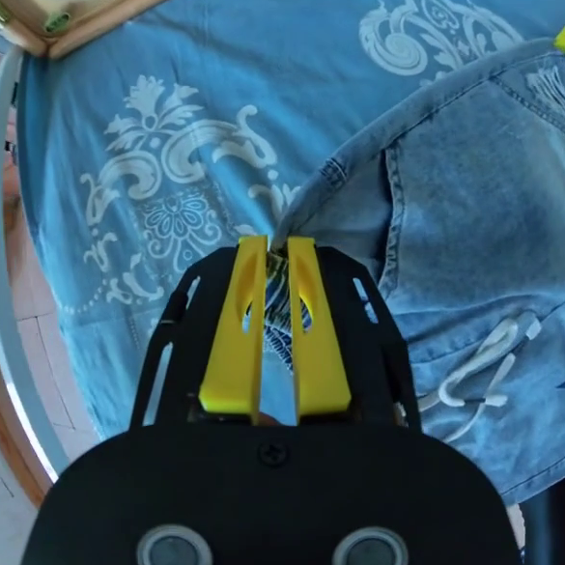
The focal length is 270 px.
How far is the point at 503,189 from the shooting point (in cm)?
27.2

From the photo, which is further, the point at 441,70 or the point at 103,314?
the point at 103,314

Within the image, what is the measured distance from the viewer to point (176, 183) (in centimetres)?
33.2

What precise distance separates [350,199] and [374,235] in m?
0.050

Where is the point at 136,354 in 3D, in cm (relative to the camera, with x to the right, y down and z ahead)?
(-21.6, 11.3, 36.8)

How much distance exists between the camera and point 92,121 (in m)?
0.335

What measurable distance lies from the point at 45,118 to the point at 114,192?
0.277 meters

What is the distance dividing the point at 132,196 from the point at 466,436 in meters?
0.574

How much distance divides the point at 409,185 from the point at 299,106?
0.556ft

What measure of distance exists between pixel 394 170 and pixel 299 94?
156 mm

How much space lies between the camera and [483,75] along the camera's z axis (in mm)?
249

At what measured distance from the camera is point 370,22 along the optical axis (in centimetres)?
26.4

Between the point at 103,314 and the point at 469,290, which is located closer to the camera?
the point at 469,290

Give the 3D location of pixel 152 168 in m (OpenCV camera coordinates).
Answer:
(-0.185, -0.157, 0.334)

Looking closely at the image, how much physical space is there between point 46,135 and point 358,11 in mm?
591

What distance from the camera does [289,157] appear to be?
309 mm

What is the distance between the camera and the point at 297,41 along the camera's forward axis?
0.283 metres

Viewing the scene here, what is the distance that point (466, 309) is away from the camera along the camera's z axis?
0.260 metres

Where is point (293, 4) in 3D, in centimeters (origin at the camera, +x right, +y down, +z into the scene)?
(2.0, -41.6, 27.2)

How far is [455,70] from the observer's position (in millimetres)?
260
